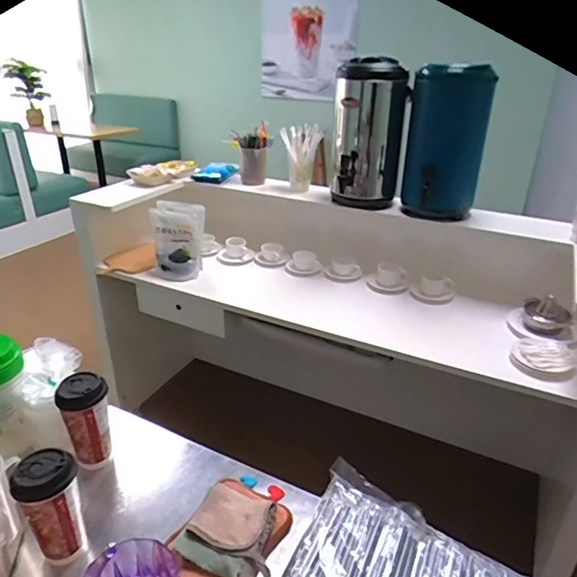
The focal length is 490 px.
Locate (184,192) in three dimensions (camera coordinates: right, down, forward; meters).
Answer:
(-0.471, -0.433, 2.200)

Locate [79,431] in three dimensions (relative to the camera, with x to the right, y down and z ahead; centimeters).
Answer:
(-37.3, 25.5, 86.9)

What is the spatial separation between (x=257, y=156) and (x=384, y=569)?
1.58 meters

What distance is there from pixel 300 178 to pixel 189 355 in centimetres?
109.4

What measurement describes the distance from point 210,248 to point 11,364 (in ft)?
3.83

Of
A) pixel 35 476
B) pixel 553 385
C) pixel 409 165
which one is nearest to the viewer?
pixel 35 476

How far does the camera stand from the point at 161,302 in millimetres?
1758

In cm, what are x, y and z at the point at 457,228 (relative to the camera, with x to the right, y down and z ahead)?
(54.6, -19.4, 157.0)

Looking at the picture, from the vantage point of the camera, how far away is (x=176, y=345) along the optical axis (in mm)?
2312

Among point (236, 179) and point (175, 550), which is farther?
point (236, 179)

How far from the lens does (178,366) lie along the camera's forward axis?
2410 millimetres

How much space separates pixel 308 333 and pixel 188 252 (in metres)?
0.54

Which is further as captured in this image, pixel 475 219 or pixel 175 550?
pixel 475 219

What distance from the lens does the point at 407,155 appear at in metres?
1.75

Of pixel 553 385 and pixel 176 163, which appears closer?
pixel 553 385

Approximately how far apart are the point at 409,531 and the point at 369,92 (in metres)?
1.37

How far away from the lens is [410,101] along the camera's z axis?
64.50 inches

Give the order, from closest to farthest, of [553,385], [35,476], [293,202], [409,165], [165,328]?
1. [35,476]
2. [553,385]
3. [409,165]
4. [293,202]
5. [165,328]

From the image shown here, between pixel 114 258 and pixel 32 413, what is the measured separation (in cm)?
109.4

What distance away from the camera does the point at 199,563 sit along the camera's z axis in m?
0.73

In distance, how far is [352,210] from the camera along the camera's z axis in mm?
1795

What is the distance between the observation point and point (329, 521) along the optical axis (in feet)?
2.57

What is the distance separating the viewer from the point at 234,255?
1.96 m
